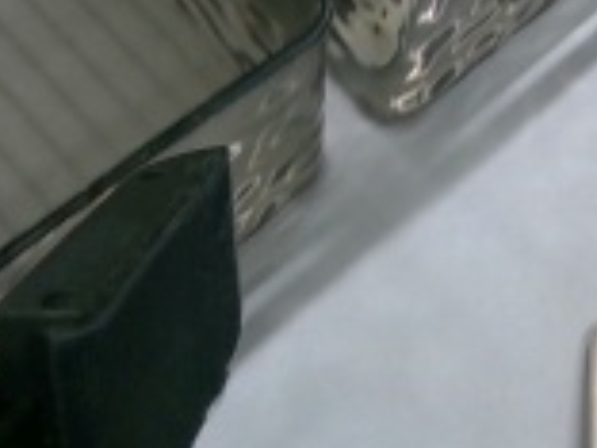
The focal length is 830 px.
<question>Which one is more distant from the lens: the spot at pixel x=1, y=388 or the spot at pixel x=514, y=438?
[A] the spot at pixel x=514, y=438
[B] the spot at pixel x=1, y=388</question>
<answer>A</answer>
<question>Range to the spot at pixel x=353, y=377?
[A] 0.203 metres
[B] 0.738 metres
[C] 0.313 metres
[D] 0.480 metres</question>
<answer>A</answer>
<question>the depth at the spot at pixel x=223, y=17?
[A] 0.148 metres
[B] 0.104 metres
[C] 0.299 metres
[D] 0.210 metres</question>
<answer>D</answer>
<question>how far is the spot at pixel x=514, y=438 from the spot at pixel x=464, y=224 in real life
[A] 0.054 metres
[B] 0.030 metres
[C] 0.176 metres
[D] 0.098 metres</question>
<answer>A</answer>
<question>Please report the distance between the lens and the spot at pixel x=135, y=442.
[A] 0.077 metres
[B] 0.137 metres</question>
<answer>A</answer>
